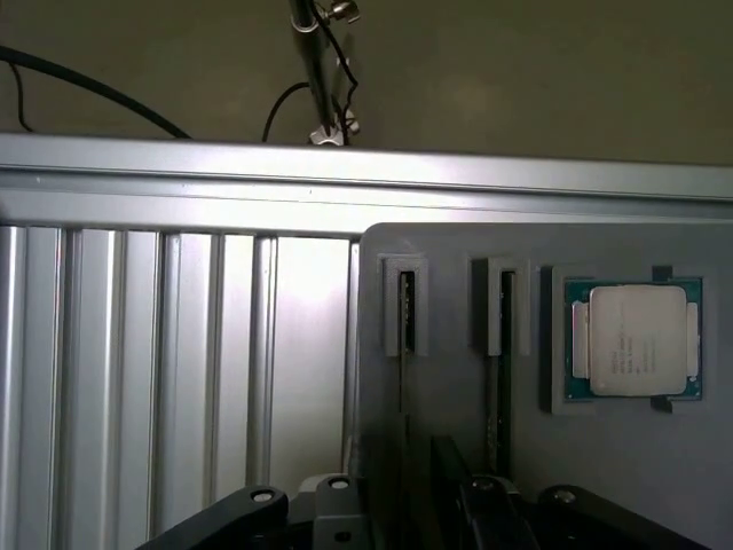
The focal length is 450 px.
How far does the metal rail seen at (367, 183) lie from the point of view of this shot, in cm? Roughly is fine.
=> 19
How far does the grey holder seen at (458, 389) lie from the point of view of this shot, in cm? Roughly is fine.
=> 18
Along the viewing direction, how far away is the processor chip seen at (637, 340), in cm? Roughly is fine.
=> 17
Relative to point (48, 371), how far back does point (372, 54) sit, in cm? Roughly is fine.
=> 85
Depth estimate for point (560, 492), please. Answer in cm. Roughly is fine.
=> 10
Give me the range from the camera to point (469, 308). Answer in cm. Roughly is fine.
=> 18
Point (245, 50) or point (156, 453), farther from camera?
=> point (245, 50)
Tell me the distance between the camera and point (41, 245). Answer in cm. Roughly is fine.
=> 18
